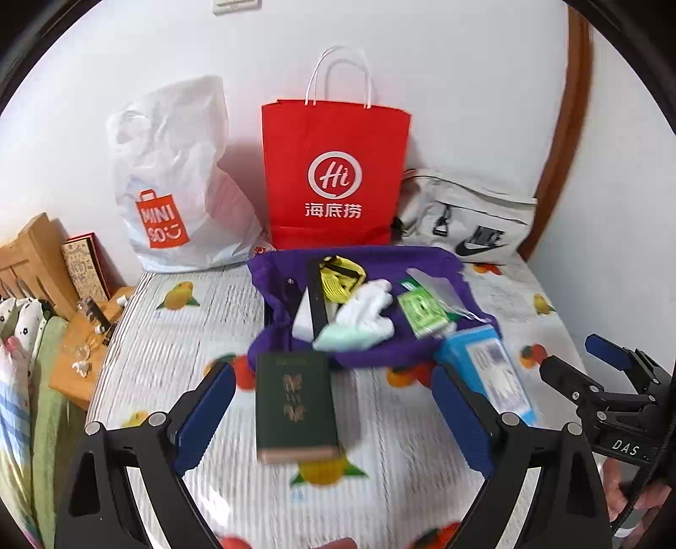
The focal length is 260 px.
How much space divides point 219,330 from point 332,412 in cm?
21.4

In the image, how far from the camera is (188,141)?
257mm

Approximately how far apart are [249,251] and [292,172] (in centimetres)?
15.7

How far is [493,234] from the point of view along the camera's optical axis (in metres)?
0.456

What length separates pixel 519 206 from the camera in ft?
1.464

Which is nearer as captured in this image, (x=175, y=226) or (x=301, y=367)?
(x=301, y=367)

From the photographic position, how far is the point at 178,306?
0.373 meters

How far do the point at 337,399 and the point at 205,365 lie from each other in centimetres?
18.4

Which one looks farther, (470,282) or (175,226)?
(470,282)

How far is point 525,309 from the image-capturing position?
43.5 cm

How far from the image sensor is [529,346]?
1.204 ft

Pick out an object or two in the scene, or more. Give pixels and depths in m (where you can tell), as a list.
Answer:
- white glove (363, 317): 0.313 m
- black strap (316, 300): 0.346 m
- grey Nike pouch (469, 224): 0.444 m
- yellow mesh pouch (338, 281)
- dark green booklet (296, 406): 0.234 m
- white plastic bag (178, 182): 0.282 m

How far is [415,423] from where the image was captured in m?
0.284

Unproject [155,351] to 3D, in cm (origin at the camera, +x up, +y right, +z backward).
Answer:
(-8.6, -26.5, -31.4)

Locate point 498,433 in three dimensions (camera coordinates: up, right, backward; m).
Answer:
(-0.044, 0.052, -0.061)

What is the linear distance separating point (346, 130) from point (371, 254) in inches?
8.63

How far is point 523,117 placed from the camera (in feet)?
1.280

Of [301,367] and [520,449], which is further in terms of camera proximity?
[301,367]
